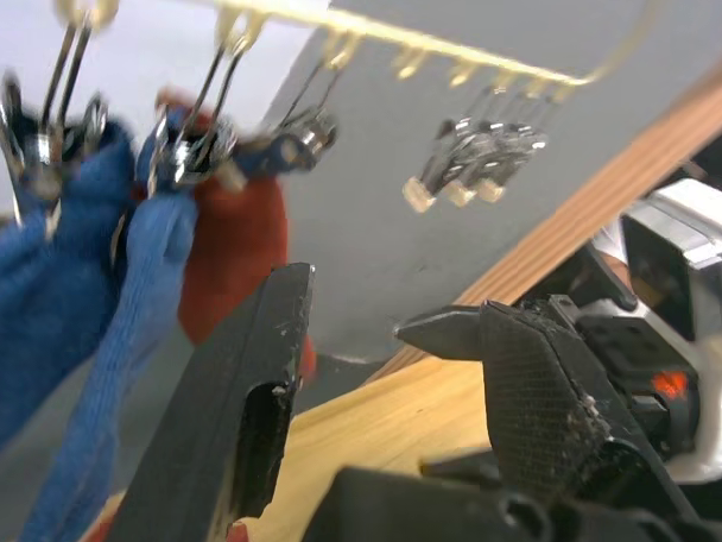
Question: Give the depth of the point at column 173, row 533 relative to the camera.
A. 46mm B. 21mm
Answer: A.

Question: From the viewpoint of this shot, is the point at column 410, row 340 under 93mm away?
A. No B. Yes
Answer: A.

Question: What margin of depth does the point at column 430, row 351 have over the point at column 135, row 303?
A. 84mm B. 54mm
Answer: B.

